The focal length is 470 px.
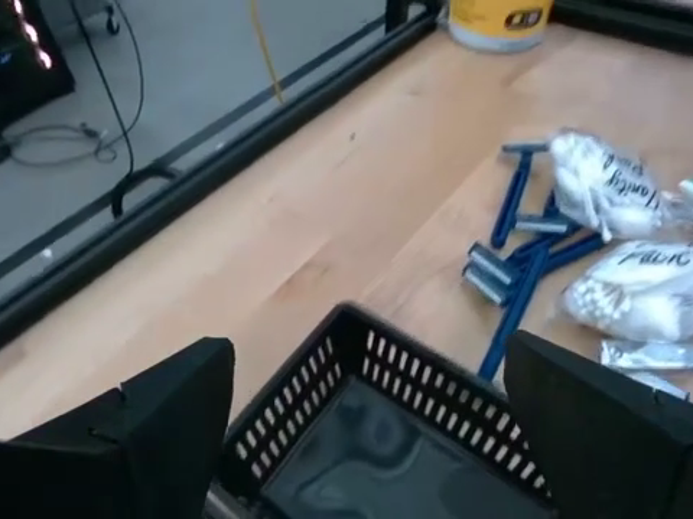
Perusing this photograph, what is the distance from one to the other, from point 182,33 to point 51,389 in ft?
8.67

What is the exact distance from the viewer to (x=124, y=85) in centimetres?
215.8

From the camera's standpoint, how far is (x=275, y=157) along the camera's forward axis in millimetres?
414

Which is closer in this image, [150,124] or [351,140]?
[351,140]

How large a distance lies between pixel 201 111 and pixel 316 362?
1.99 metres

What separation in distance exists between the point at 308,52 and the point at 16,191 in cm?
143.6

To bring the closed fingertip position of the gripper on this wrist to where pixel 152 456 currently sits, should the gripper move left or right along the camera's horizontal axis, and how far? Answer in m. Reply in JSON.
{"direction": "left", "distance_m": 0.032}

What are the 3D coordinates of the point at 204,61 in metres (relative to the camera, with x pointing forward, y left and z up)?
(2.276, 0.704, 0.980)

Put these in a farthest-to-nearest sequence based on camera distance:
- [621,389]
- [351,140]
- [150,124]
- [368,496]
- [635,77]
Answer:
[150,124] → [635,77] → [351,140] → [368,496] → [621,389]

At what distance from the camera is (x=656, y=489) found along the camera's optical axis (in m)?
0.07

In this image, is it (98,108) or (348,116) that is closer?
(348,116)

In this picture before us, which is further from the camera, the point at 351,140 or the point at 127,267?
the point at 351,140

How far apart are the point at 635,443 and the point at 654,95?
0.50m

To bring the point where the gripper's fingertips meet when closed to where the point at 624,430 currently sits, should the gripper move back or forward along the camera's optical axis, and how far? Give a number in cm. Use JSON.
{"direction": "back", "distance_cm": 3.9}

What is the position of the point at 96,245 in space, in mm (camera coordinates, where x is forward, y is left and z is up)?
(332, 183, 10)

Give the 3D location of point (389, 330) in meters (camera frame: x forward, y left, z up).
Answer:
(0.238, -0.021, -0.036)

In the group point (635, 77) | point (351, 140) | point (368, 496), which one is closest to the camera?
point (368, 496)

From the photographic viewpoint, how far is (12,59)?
6.316 ft

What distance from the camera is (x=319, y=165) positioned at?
407 millimetres

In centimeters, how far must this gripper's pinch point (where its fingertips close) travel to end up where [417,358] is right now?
13.3

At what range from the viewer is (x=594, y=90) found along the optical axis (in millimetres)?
467

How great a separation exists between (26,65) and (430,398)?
7.993ft

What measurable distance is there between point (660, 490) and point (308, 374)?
0.19m

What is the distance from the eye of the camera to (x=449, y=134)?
42.9cm

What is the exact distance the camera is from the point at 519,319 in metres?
0.29

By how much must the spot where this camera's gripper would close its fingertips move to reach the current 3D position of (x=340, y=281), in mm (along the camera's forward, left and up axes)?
(216, 10, 5)

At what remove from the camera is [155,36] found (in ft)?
8.05
